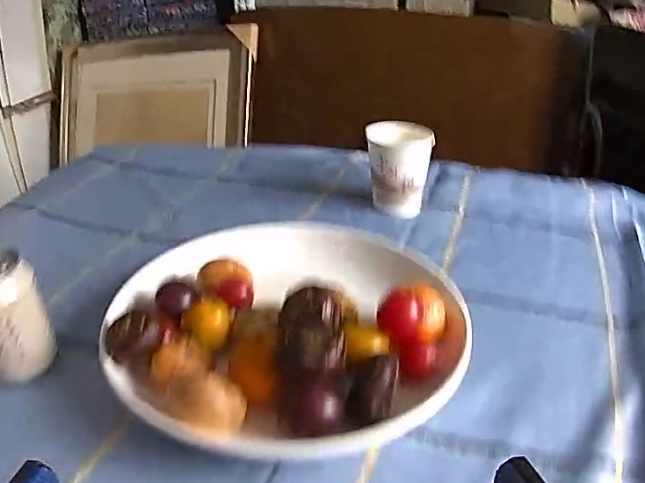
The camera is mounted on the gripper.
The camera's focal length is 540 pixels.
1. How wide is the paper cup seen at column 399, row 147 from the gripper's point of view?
Something like 6.2 centimetres.
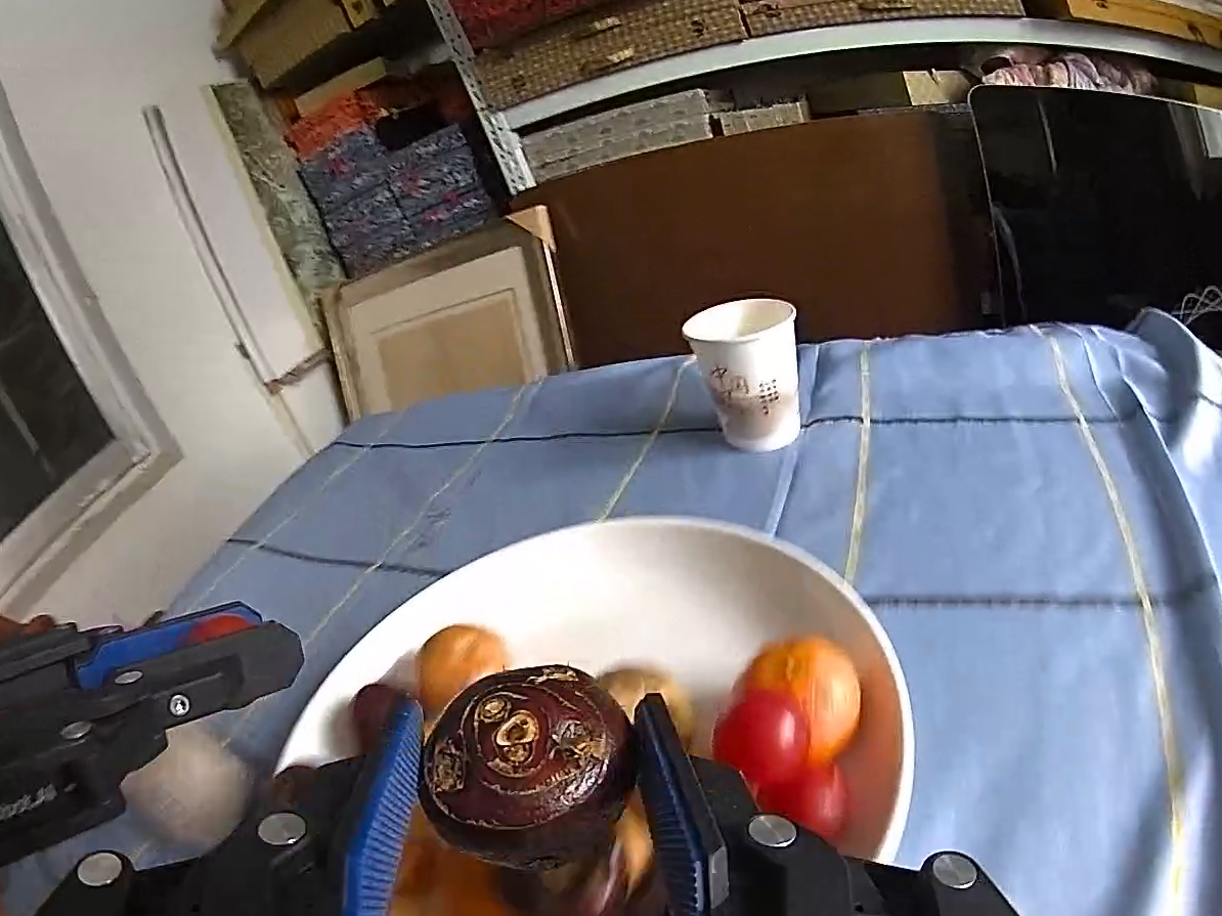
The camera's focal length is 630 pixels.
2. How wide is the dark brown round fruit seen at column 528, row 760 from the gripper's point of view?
Something like 3.8 centimetres.
